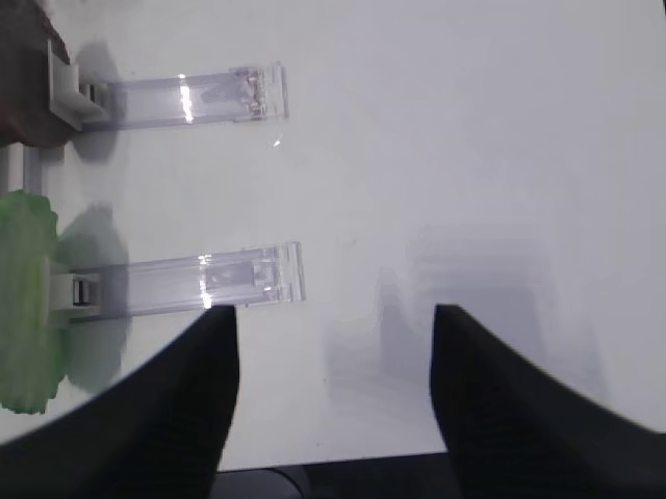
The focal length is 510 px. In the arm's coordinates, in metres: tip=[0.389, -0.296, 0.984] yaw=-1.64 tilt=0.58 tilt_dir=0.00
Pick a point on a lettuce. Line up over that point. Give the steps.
Lettuce: at (23, 301)
Going straight down, the gripper lands at: (345, 335)
Error right in the picture ≈ -0.160 m
Error up in the picture ≈ 0.016 m
Picture right, in the arm's axes = (cos(yaw), sin(yaw)) = (cos(-1.64), sin(-1.64)) = (-0.069, -0.998)
Picture up, in the arm's axes = (-sin(yaw), cos(yaw)) = (0.998, -0.069)
Move = error right × picture right + error up × picture up = -0.160 × (-0.069, -0.998) + 0.016 × (0.998, -0.069) = (0.027, 0.159) m
New position = tip + move = (0.389, -0.296) + (0.027, 0.159) = (0.416, -0.137) m
Distance to move = √(0.027² + 0.159²) = 0.161 m
Lined up before the move (within 0.02 m)? 0.161 ≥ 0.02, so no
